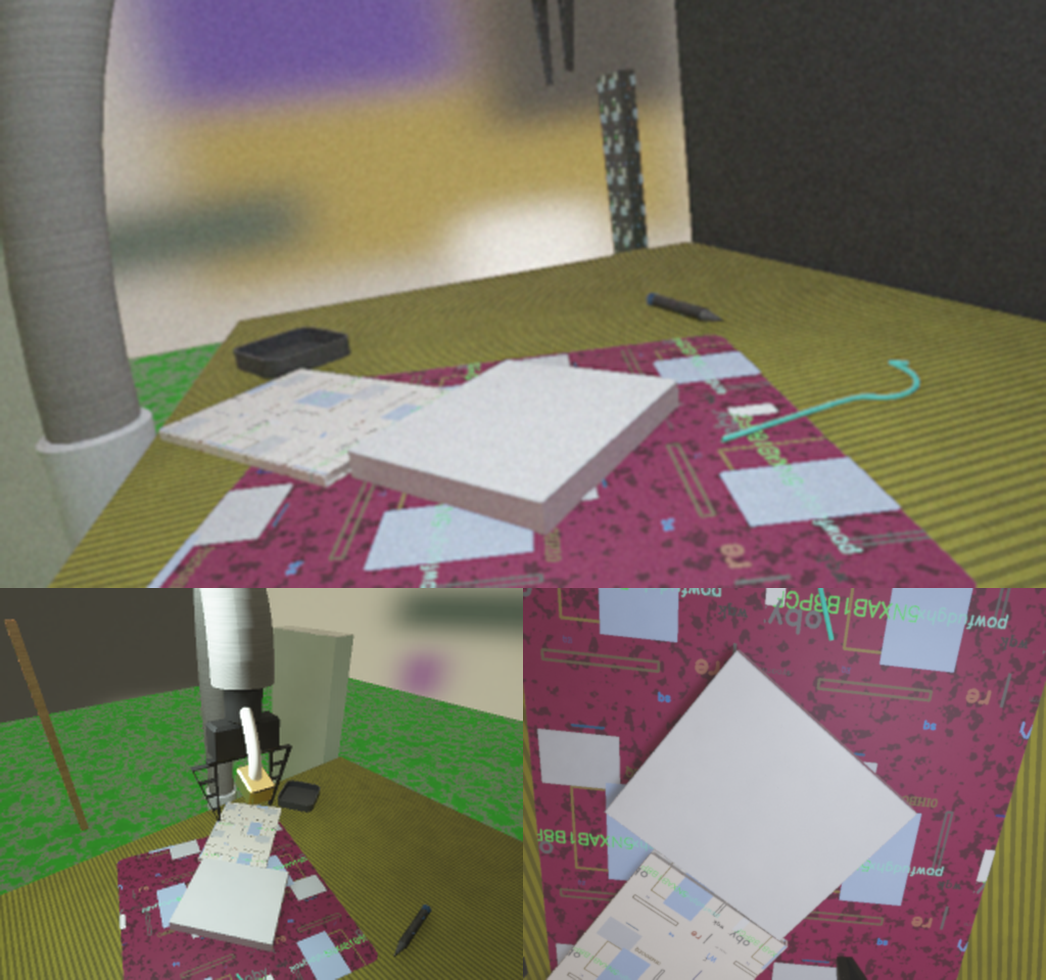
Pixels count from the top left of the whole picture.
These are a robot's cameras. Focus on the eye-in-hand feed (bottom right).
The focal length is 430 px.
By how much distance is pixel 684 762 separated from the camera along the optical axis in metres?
0.338

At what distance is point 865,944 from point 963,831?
145 millimetres

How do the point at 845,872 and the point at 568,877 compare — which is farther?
the point at 568,877

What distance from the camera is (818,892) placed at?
37.6cm

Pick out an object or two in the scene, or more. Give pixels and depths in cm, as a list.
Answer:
- book [669, 933]: 40.7 cm
- box [759, 800]: 34.8 cm

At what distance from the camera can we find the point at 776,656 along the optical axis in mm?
332

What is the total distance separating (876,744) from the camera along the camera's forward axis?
35.5cm

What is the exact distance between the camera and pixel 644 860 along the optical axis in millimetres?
390

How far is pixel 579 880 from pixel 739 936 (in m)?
0.157

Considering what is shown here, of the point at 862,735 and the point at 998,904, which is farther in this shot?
the point at 998,904

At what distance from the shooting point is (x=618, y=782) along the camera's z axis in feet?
1.204

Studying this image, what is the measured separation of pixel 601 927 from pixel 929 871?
311mm

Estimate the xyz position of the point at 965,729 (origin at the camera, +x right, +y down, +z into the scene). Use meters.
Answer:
(0.148, -0.045, 0.351)

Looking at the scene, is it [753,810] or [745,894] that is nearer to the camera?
[753,810]

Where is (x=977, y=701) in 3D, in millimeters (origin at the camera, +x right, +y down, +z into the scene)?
(155, -66, 343)

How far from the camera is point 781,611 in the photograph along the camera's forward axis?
0.322m

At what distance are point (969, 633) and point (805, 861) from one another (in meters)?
0.222

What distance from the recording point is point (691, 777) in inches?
13.44
